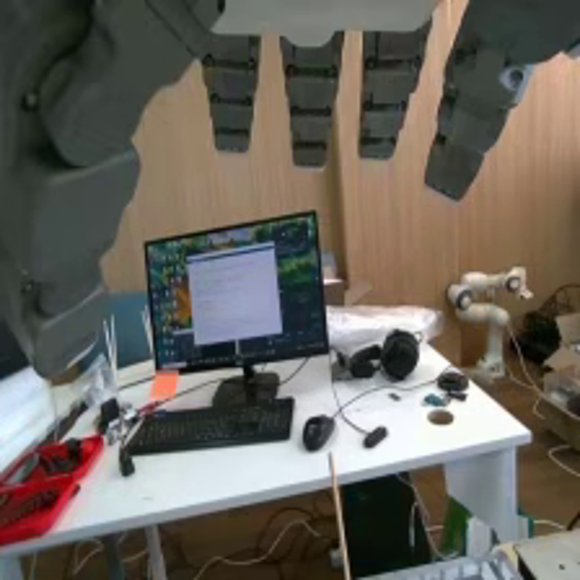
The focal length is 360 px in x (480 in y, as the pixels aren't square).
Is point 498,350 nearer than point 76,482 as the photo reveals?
No

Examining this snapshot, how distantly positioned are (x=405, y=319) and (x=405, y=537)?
19.56 inches

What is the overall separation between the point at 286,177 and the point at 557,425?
7.056 feet

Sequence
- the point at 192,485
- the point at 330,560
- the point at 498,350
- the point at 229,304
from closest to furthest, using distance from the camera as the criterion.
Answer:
the point at 192,485, the point at 229,304, the point at 330,560, the point at 498,350

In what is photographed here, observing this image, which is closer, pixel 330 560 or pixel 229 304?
pixel 229 304

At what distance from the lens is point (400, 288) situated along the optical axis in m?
2.697

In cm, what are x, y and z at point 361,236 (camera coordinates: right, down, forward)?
(49.9, -29.0, 263.2)

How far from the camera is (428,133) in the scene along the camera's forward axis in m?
2.636

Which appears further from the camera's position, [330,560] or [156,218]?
[156,218]

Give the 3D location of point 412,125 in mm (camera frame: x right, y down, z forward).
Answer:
(880, -909, 2610)

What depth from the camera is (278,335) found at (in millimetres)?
1070

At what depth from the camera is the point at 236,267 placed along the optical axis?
108.2 centimetres

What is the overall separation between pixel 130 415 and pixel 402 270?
6.939 feet

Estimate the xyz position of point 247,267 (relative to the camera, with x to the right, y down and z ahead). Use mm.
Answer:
(-141, -48, 1078)

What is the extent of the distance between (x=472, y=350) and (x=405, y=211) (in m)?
1.045

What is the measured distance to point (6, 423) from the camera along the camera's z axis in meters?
1.084

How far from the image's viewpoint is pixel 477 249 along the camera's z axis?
2808 mm

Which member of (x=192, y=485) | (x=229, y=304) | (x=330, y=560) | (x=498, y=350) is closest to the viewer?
(x=192, y=485)

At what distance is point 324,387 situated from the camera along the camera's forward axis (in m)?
1.078

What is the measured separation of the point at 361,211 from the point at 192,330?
1798 mm

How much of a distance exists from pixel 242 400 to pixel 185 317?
262mm

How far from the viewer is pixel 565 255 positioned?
2.882 metres

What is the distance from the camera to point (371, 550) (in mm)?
1082
